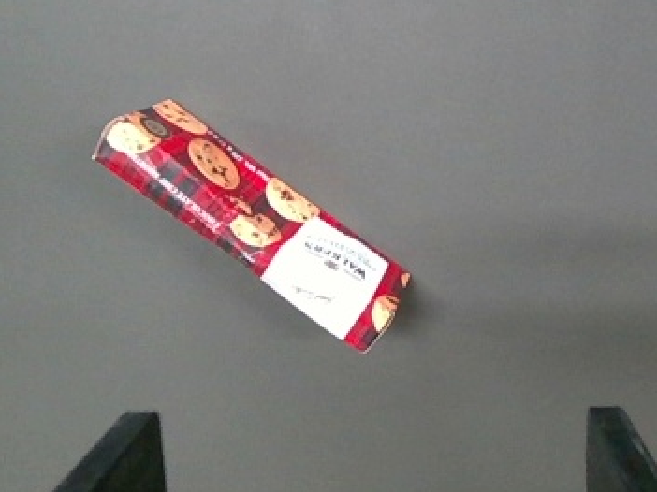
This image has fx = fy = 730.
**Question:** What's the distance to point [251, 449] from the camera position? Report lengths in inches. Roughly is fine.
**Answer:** About 25 in.

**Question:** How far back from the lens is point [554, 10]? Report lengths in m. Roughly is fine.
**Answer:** About 0.50 m.

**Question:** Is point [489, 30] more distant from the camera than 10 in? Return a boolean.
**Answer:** True

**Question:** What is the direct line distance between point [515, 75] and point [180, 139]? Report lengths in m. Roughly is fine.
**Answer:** About 0.25 m.

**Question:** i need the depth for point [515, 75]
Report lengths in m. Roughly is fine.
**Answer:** About 0.52 m.

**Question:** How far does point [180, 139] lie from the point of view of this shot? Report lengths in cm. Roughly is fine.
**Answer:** About 52 cm.

